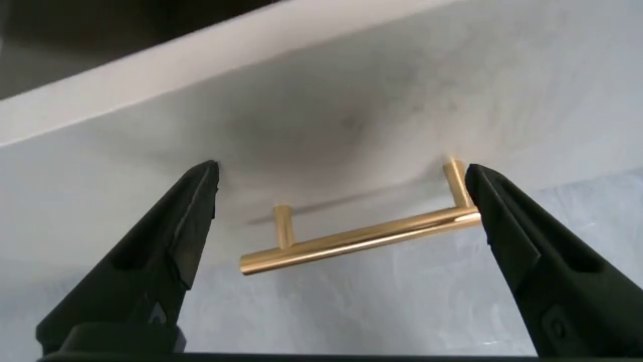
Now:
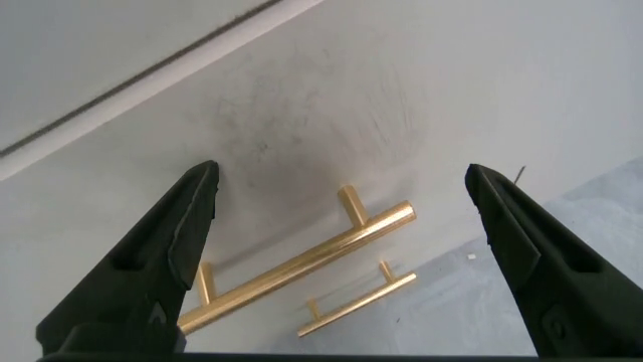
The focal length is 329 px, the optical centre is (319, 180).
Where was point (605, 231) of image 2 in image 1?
[614, 200]
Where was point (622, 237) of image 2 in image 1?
[628, 209]
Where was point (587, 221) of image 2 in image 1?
[600, 188]
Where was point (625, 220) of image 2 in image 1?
[638, 194]
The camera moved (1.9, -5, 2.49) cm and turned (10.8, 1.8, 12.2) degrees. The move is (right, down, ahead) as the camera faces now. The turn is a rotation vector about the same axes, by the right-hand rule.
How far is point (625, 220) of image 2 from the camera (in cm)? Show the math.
In image 1: (638, 194)
Lens distortion: small
With the camera's turn undone = (638, 194) rotated by (-10.8, -1.8, -12.2) degrees = (623, 189)
Disparity in y = 189 − 220 = -31 px
Pixels from centre = 189 − 180 = 9 px
Depth = (focal length × move down − pixels from centre × move ahead) / disparity = (329 × (-5) − 9 × 2.49) / (-31) = (-1645 − 22.41) / (-31) = -1667.41 / (-31) = 53.8 cm
